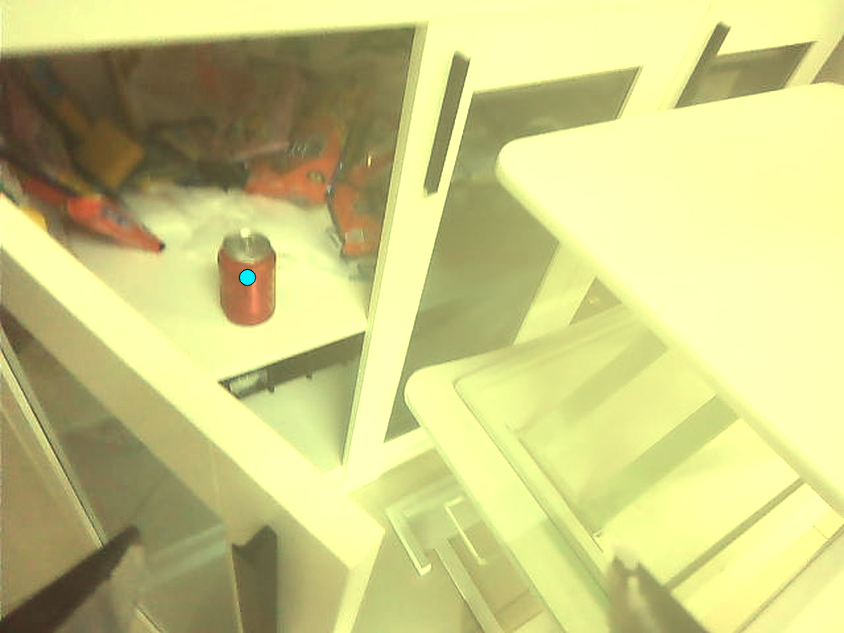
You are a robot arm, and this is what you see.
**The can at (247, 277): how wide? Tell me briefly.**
Width-wise, the can at (247, 277) comes in at 2.5 inches.

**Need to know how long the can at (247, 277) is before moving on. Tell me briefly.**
The longest side of the can at (247, 277) is approximately 4.7 inches.

